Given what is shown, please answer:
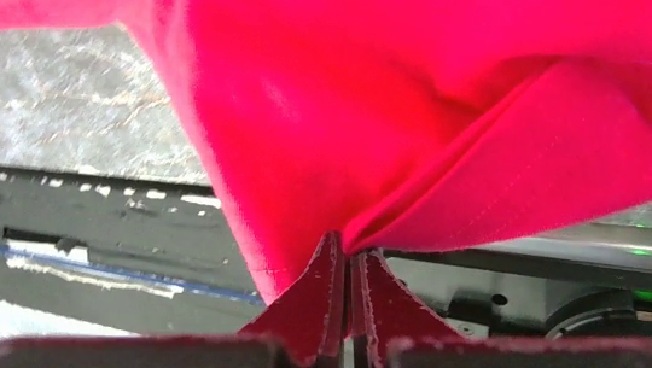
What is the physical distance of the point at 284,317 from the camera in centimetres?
8.6

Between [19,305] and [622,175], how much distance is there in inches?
15.43

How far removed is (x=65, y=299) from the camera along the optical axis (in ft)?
1.146

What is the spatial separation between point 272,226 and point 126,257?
167 millimetres

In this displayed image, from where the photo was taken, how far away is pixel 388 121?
0.158 m

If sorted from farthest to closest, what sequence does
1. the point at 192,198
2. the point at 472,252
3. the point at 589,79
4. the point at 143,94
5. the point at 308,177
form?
the point at 192,198
the point at 143,94
the point at 472,252
the point at 308,177
the point at 589,79

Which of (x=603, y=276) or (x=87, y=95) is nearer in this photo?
(x=603, y=276)

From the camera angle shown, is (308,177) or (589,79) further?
(308,177)

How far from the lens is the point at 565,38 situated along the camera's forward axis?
0.443 ft

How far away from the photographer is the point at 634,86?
0.142 m

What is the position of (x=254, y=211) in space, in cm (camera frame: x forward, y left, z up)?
(16.4, 2.2, -0.9)

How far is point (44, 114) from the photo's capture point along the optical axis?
0.255 meters

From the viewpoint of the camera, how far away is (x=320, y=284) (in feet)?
0.332

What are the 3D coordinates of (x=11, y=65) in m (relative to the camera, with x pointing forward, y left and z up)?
(0.244, 0.143, 0.054)

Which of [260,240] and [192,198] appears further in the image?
[192,198]

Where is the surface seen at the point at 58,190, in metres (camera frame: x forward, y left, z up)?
(0.286, 0.142, -0.003)

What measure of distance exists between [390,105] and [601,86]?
0.059 meters

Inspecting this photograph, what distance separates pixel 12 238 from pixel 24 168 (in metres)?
0.068

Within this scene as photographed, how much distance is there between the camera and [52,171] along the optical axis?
280mm

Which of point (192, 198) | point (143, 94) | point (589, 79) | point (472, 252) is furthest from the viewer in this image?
point (192, 198)

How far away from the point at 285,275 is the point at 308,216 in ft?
0.063

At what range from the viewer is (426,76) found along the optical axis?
0.157 meters

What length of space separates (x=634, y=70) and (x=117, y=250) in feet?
0.863
